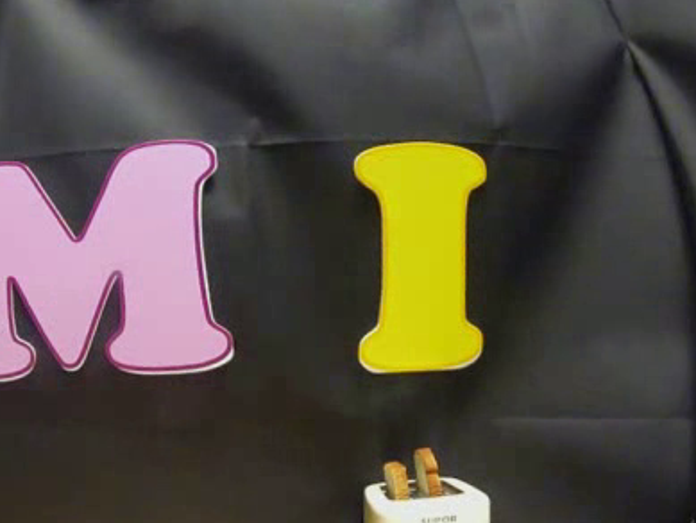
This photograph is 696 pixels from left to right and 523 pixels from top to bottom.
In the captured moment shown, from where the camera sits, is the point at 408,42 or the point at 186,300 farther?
the point at 408,42

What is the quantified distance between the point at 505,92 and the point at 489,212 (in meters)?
0.20

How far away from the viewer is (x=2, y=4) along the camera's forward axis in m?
0.65

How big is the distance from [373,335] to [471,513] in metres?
0.26

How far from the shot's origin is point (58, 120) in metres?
0.65

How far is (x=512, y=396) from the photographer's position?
0.70 m

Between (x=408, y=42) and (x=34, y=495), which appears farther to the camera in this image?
(x=408, y=42)

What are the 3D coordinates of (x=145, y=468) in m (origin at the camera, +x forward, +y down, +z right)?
(0.630, 0.291, -0.240)

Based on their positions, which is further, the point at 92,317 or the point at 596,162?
the point at 596,162

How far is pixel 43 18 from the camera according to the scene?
0.66 metres

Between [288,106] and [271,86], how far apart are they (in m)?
0.04

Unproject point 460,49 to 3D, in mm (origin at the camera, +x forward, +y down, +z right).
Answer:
(753, -336, 182)

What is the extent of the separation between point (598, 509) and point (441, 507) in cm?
29.0

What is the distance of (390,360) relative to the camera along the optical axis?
2.229 ft

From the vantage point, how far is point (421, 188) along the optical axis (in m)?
0.70

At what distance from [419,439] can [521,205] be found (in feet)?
1.18

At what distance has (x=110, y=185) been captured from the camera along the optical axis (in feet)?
2.12

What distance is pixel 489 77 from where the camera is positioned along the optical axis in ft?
2.46

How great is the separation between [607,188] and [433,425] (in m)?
0.43

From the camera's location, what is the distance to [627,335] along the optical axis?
69.2 centimetres

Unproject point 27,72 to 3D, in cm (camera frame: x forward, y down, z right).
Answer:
(64.5, -30.8, -40.1)
